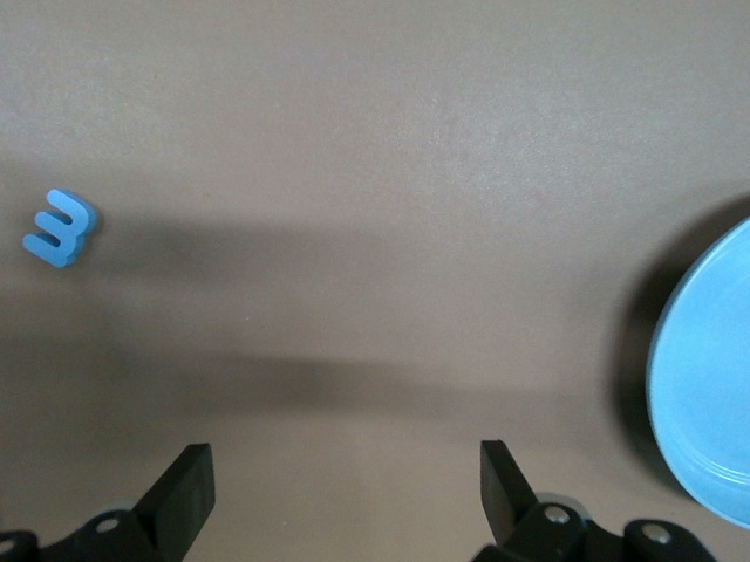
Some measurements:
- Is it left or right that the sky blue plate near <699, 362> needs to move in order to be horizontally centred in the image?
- left
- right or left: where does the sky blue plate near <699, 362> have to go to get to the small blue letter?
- left
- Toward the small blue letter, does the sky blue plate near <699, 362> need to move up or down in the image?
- up
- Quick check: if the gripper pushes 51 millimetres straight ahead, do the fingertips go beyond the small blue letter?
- no
